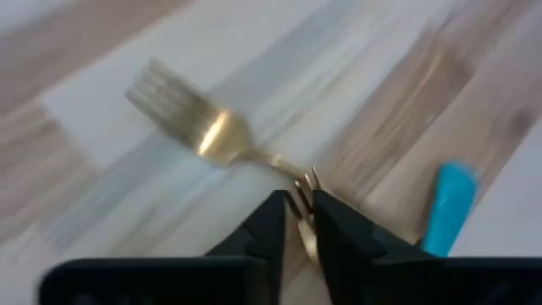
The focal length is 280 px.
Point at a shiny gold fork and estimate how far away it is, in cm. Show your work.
Position in the image: (209, 128)
Opposite edges: (199, 156), (230, 110)
Size in the image = √((230 - 199)² + (156 - 110)²) = 55 px
True size ≈ 2.6 cm
Distance from the camera = focal length × true size / size in the image = 280 × 2.6 / 55 = 13.2 cm
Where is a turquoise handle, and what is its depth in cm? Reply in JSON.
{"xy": [456, 189], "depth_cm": 13.3}
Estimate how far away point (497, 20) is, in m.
0.18
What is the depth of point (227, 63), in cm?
13.6
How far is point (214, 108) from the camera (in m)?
0.13
